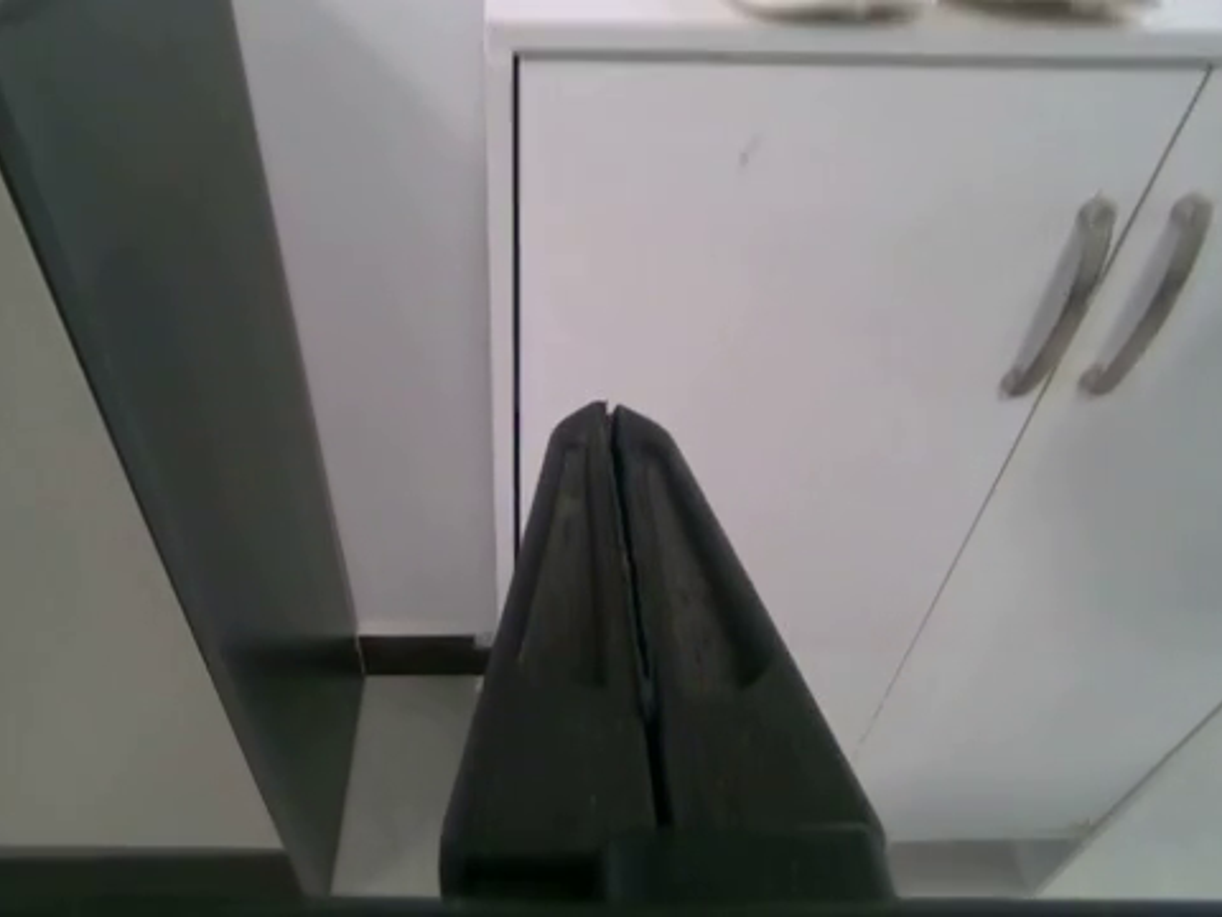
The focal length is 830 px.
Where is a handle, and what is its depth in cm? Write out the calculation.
Location: (1095, 215)
Edge pixels: (1020, 396), (1109, 201)
Size in the image = sqrt((1109 - 1020)^2 + (396 - 201)^2) = 214 px
Actual size ≈ 9.7 cm
Distance = focal length * actual size / size in the image = 830 * 9.7 / 214 = 37.6 cm
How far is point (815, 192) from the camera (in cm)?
33.6
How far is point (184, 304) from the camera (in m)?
0.47
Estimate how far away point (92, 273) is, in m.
0.37
